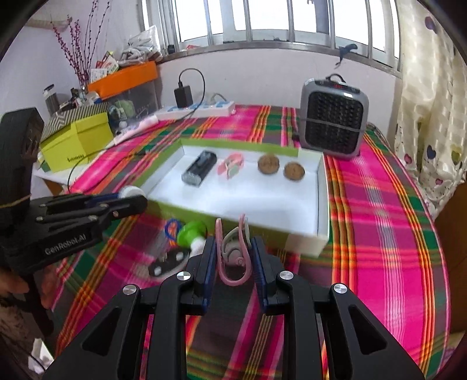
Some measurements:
Query: Rotating the picture 90 degrees counterclockwise, which would sit farther right, the plugged adapter or the pink clip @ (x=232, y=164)?
Result: the pink clip
Query: If someone wrongly assumed the plugged adapter and the pink clip were equally far from the camera, would they overestimate or underestimate how big the pink clip is compared with the plugged adapter?
Result: overestimate
